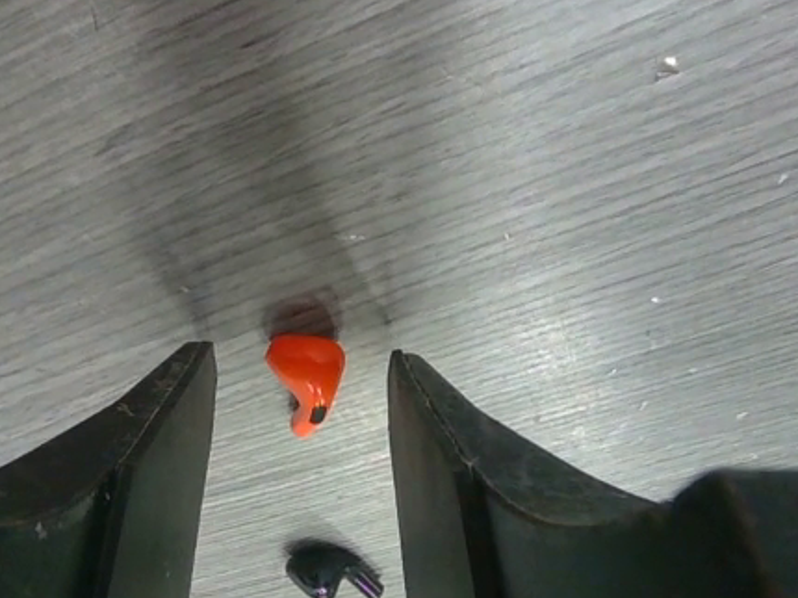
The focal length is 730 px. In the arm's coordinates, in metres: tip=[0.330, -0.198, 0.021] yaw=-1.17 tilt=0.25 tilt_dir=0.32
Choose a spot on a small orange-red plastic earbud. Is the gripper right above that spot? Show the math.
Small orange-red plastic earbud: pixel (305, 361)
Where the gripper would land: (298, 358)
Gap right in the picture: about 0.002 m
Gap up in the picture: about 0.001 m
Picture right, in the arm's axes = (cos(yaw), sin(yaw)) = (cos(-1.17), sin(-1.17)) = (0.390, -0.921)
Picture up, in the arm's axes = (-sin(yaw), cos(yaw)) = (0.921, 0.390)
Move = gap right * picture right + gap up * picture up = 0.002 * (0.390, -0.921) + 0.001 * (0.921, 0.390) = (0.002, -0.001) m
Goal = tip + move = (0.330, -0.198) + (0.002, -0.001) = (0.332, -0.199) m
Length of the move = sqrt(0.002^2 + (-0.001)^2) = 0.002 m
Lined up (within 0.02 m)? 0.002 < 0.02, so yes
